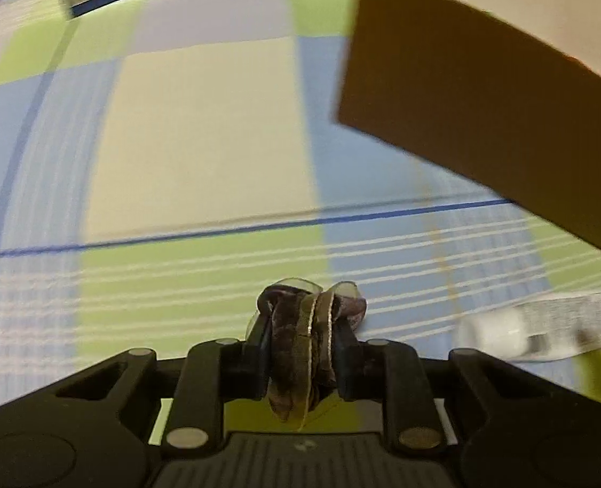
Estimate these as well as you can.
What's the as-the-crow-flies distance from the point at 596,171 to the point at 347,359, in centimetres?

19.9 centimetres

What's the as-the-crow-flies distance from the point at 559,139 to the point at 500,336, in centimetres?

11.6 centimetres

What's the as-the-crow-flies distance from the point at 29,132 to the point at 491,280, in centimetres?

34.4 centimetres

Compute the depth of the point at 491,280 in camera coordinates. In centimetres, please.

22.5 centimetres

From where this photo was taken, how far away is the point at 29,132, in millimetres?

246 millimetres

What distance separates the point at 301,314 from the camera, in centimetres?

13.9 centimetres

